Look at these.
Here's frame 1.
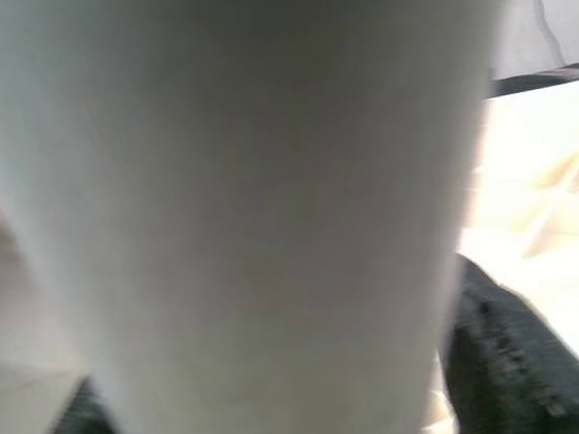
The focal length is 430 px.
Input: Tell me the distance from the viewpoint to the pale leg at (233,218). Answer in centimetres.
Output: ~4.3 cm
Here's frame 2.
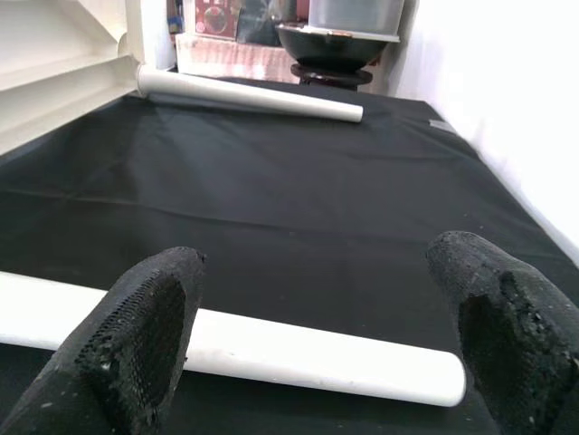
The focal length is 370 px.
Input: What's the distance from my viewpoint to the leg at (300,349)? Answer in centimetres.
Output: ~18.2 cm
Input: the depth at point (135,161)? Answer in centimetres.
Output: ~41.5 cm
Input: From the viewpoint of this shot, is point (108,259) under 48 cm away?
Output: Yes
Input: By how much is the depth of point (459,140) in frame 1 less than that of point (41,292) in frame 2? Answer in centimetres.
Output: 14.2 cm
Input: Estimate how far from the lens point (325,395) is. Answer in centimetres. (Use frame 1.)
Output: ~5.6 cm
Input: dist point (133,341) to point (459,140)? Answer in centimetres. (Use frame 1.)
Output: ~4.5 cm
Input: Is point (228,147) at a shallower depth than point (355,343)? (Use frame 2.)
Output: No
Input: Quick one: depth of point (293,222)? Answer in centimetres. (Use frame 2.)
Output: ~33.9 cm
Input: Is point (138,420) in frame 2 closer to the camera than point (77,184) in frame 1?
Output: No
